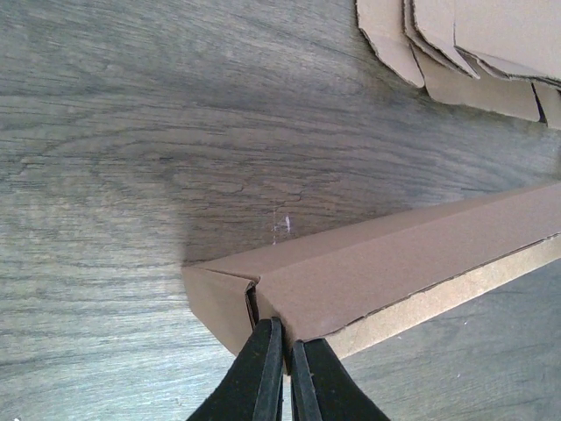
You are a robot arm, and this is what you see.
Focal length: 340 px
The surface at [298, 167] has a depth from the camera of 10.1 in.
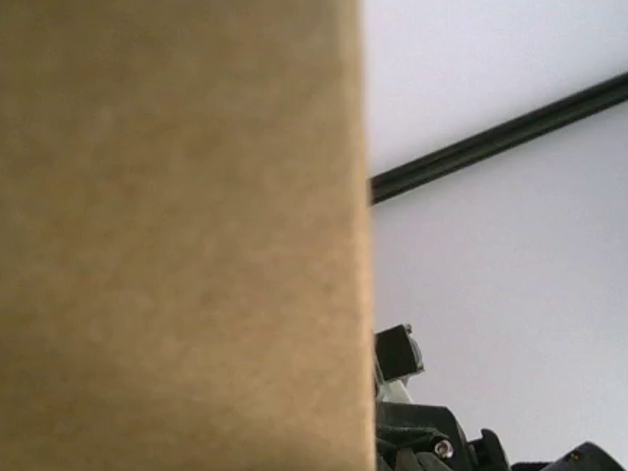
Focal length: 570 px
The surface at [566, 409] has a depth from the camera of 26.5 in.
